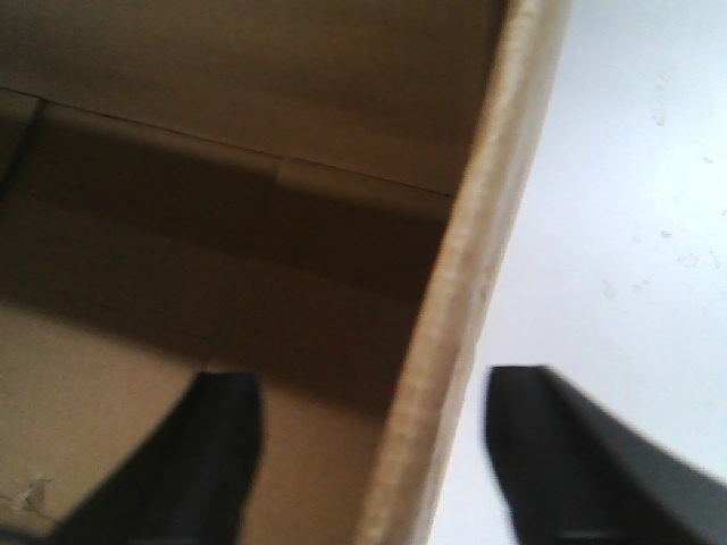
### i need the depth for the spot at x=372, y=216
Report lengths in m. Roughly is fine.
0.36 m, roughly.

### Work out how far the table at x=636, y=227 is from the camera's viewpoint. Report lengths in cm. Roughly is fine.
Roughly 35 cm.

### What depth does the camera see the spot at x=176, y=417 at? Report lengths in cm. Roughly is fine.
About 10 cm.

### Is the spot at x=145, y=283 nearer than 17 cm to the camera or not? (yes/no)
No.

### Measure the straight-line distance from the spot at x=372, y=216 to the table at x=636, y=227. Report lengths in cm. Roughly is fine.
They're about 16 cm apart.

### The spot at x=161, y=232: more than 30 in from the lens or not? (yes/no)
No.

